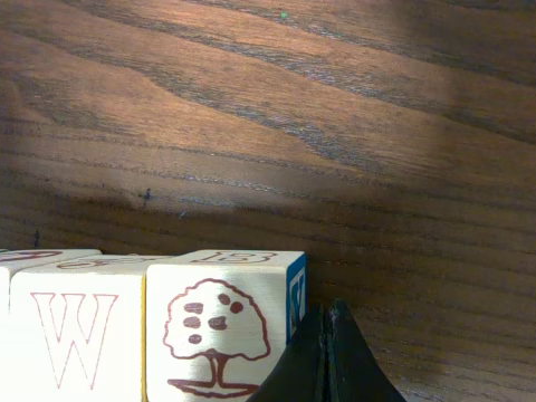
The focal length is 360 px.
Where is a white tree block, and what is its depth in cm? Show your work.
Pixel: (227, 306)
Endpoints: (147, 326), (295, 326)
Span in the image = 295 - 147 = 148 px
Real span ≈ 3.0 cm
Depth = focal length * real span / span in the image = 360 * 3.0 / 148 = 7.3 cm
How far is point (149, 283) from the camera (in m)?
0.07
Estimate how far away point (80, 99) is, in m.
0.11
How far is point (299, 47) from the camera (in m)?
0.10
